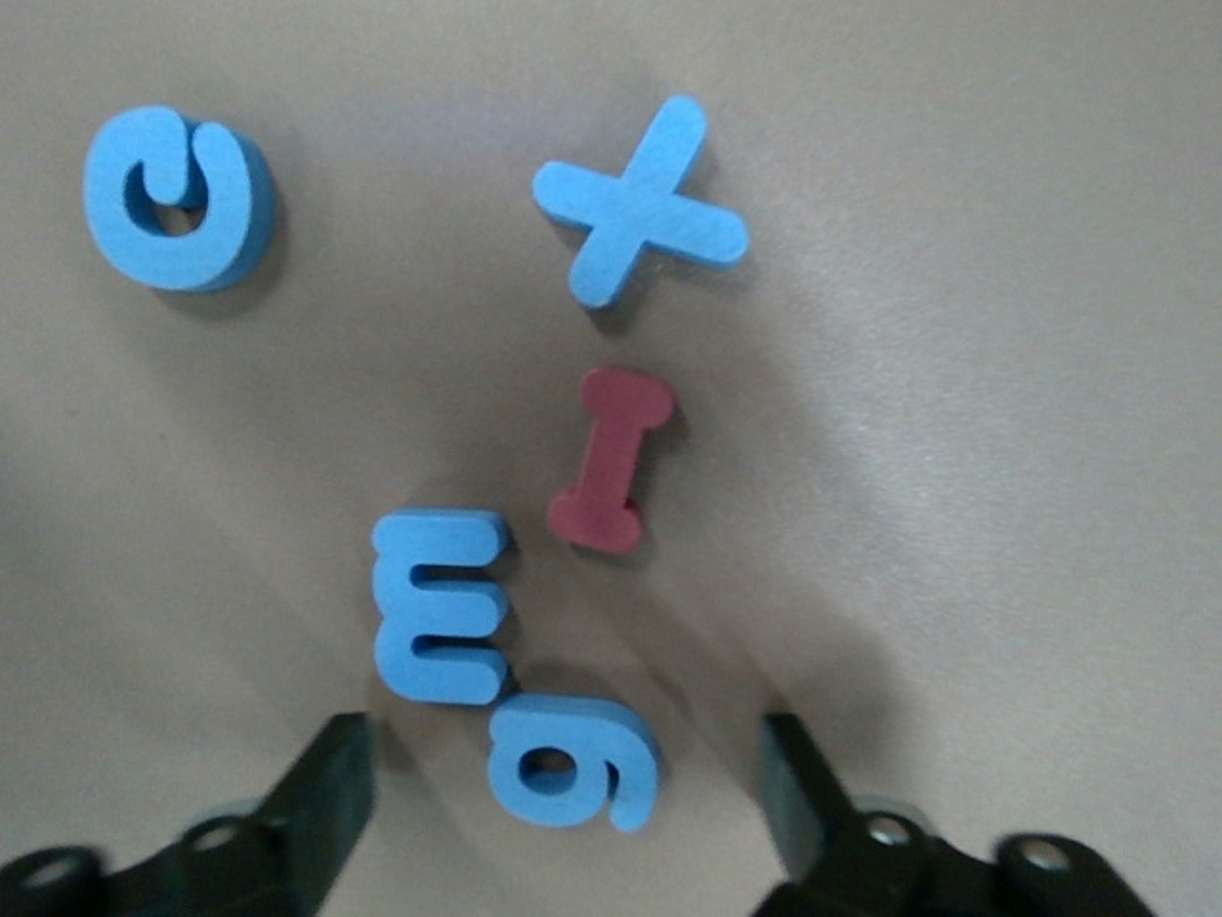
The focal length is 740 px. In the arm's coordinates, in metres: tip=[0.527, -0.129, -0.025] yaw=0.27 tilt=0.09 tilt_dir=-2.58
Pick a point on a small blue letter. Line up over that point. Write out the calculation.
Small blue letter: pixel (604, 736)
Spot straight below the gripper: (566, 730)
Offset right in the image ≈ 0.010 m
Offset up in the image ≈ 0.011 m
Image right, in the arm's axes = (cos(yaw), sin(yaw)) = (cos(0.27), sin(0.27)) = (0.964, 0.267)
Image up, in the arm's axes = (-sin(yaw), cos(yaw)) = (-0.267, 0.964)
Move = offset right * image right + offset up * image up = 0.010 * (0.964, 0.267) + 0.011 * (-0.267, 0.964) = (0.007, 0.013) m
Target = tip + move = (0.527, -0.129) + (0.007, 0.013) = (0.534, -0.116) m
Distance to move = sqrt(0.007^2 + 0.013^2) = 0.015 m
Lined up to begin with (within 0.02 m)? 0.015 < 0.02, so yes
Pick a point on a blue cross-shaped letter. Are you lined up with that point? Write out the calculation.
Blue cross-shaped letter: pixel (631, 211)
Spot straight below the gripper: (566, 730)
Offset right in the image ≈ 0.017 m
Offset up in the image ≈ 0.106 m
Image right, in the arm's axes = (cos(yaw), sin(yaw)) = (cos(0.27), sin(0.27)) = (0.964, 0.267)
Image up, in the arm's axes = (-sin(yaw), cos(yaw)) = (-0.267, 0.964)
Move = offset right * image right + offset up * image up = 0.017 * (0.964, 0.267) + 0.106 * (-0.267, 0.964) = (-0.012, 0.107) m
Target = tip + move = (0.527, -0.129) + (-0.012, 0.107) = (0.515, -0.022) m
Distance to move = sqrt((-0.012)^2 + 0.107^2) = 0.108 m
Lined up (within 0.02 m)? 0.108 >= 0.02, so no
